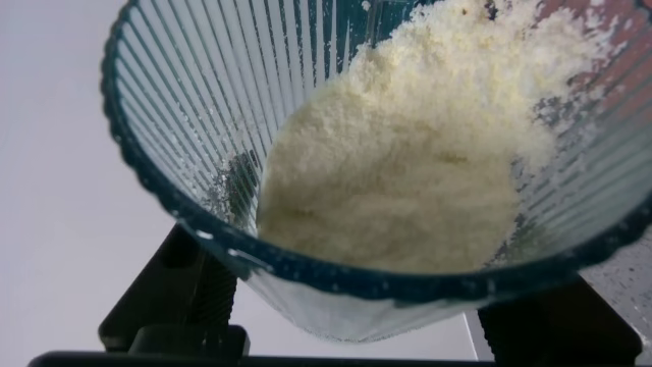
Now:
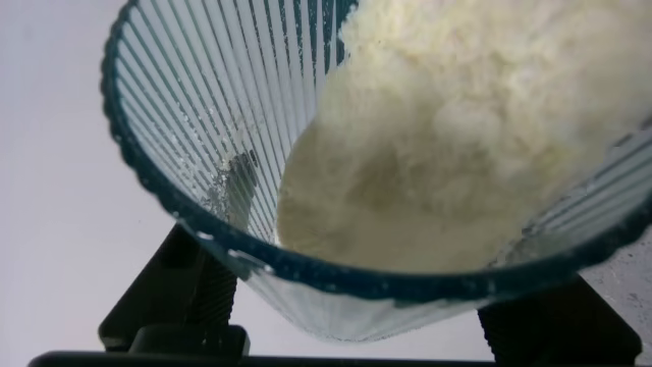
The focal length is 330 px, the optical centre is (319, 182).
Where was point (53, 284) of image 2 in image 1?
out of view
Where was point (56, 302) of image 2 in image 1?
out of view
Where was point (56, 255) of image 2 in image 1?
out of view
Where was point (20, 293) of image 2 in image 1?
out of view
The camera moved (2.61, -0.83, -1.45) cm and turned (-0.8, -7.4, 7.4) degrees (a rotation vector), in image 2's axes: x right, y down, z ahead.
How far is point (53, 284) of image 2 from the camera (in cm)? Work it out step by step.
In image 1: out of view, so can't triangulate
Estimated depth ≈ 32.1 cm
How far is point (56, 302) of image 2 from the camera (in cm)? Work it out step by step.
In image 1: out of view, so can't triangulate
Estimated depth ≈ 32.3 cm
